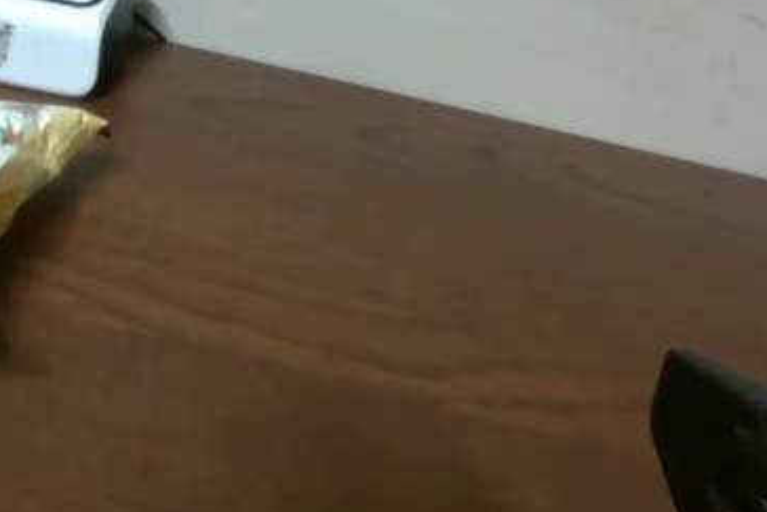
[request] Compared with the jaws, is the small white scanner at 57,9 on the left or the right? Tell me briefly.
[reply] Left, I think.
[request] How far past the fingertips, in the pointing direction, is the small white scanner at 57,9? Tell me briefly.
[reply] Approximately 16.3 in.
